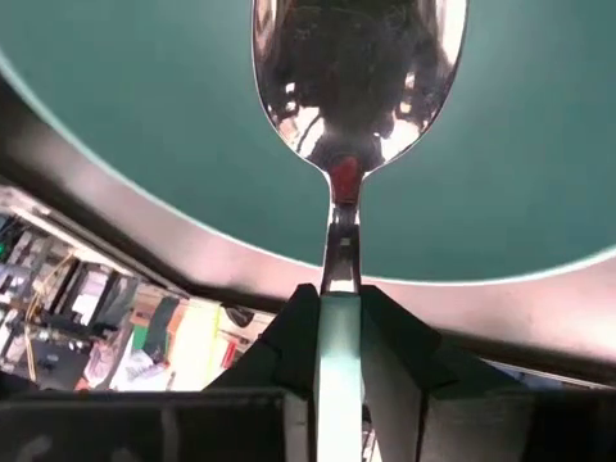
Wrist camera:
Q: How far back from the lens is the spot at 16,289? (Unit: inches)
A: 163.4 inches.
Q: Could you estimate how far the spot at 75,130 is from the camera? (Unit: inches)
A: 4.5 inches.
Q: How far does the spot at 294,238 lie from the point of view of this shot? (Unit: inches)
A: 6.2 inches.
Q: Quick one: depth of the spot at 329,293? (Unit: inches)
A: 3.8 inches.
